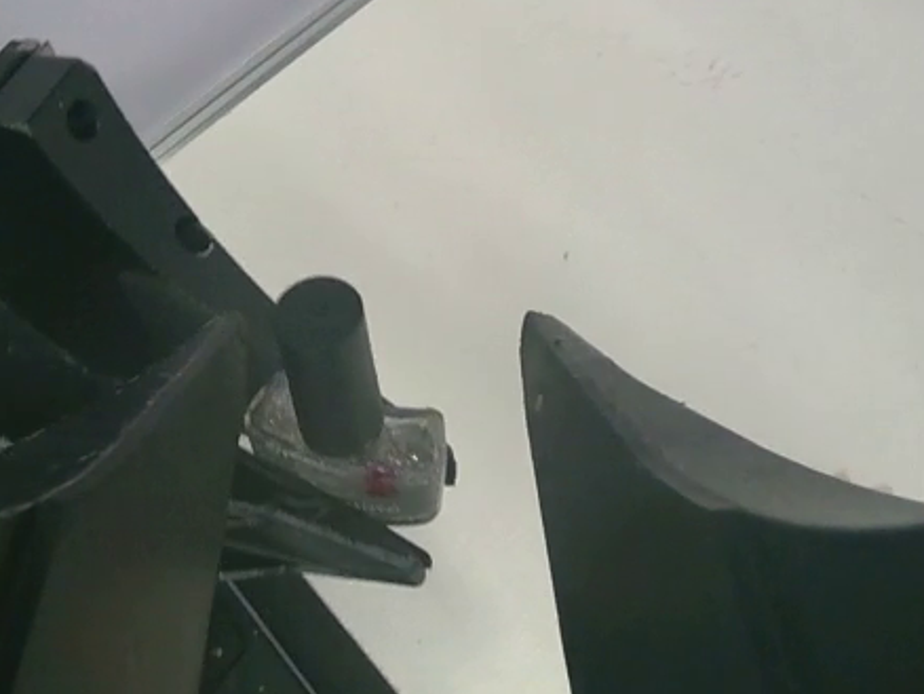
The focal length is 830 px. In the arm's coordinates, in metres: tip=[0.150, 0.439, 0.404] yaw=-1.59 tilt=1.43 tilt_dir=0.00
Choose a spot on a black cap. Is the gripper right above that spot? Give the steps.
Black cap: pixel (317, 319)
Going straight down, the gripper lands at: (487, 607)
Offset right in the image ≈ -0.009 m
Offset up in the image ≈ -0.003 m
Image right, in the arm's axes = (cos(yaw), sin(yaw)) = (cos(-1.59), sin(-1.59)) = (-0.019, -1.000)
Image up, in the arm's axes = (-sin(yaw), cos(yaw)) = (1.000, -0.019)
Move = offset right × image right + offset up × image up = -0.009 × (-0.019, -1.000) + (-0.003) × (1.000, -0.019) = (-0.003, 0.009) m
Goal = tip + move = (0.150, 0.439) + (-0.003, 0.009) = (0.147, 0.448) m
Distance to move = √((-0.003)² + 0.009²) = 0.009 m
Lined up (within 0.02 m)? 0.009 < 0.02, so yes
